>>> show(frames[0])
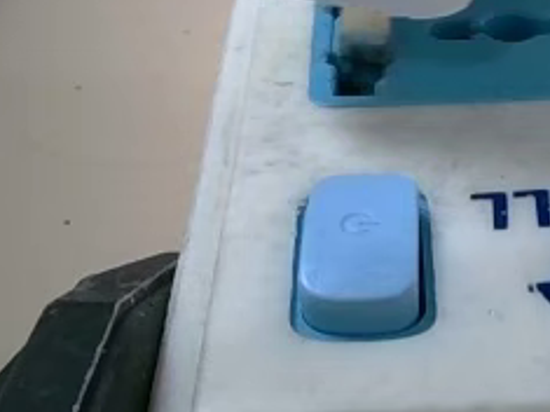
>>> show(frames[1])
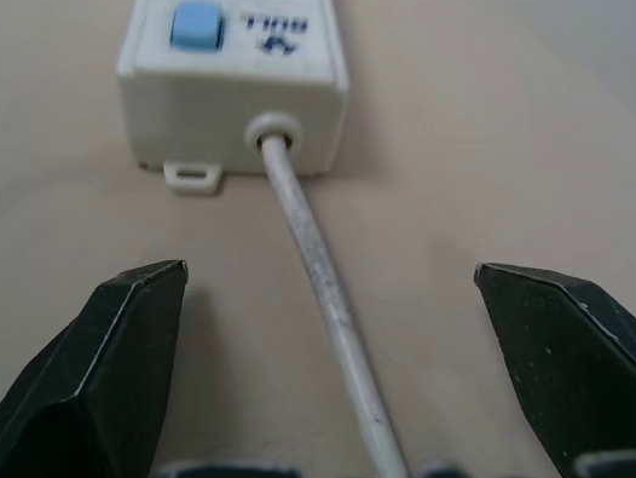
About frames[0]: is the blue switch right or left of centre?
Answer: right
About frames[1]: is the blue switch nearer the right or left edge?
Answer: left
